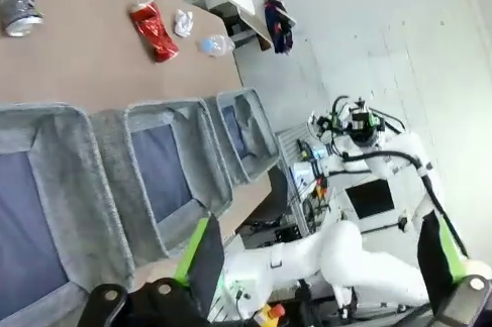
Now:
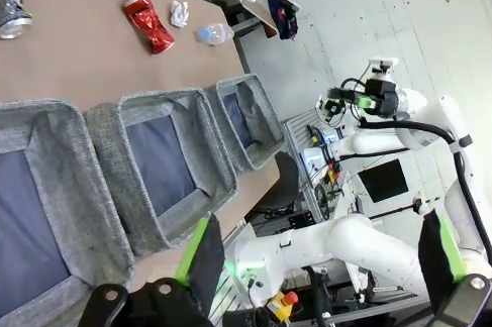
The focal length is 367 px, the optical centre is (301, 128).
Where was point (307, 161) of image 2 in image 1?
[296, 176]
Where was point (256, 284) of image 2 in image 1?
[244, 295]
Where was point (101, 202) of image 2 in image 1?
[104, 209]
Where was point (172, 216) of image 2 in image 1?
[169, 225]
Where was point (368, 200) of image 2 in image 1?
[354, 216]
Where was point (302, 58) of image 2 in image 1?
[295, 72]
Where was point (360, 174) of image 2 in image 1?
[347, 190]
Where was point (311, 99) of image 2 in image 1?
[303, 114]
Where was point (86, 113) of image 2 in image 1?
[90, 118]
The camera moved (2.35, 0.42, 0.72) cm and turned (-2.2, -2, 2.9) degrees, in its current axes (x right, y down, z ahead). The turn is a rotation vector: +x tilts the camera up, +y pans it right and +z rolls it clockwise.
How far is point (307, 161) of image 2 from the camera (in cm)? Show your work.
Match in image 1: (296, 176)
Lens distortion: small
Without the rotation = (296, 176) rotated by (2.2, 2, -2.9) degrees = (311, 162)
Shift in x = 311 - 307 = 4 px, too small to triangulate
Depth by eye ≈ 210.8 cm
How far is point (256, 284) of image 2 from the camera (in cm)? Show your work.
Match in image 1: (244, 295)
Lens distortion: too large to triangulate
Depth by eye ≈ 98.5 cm
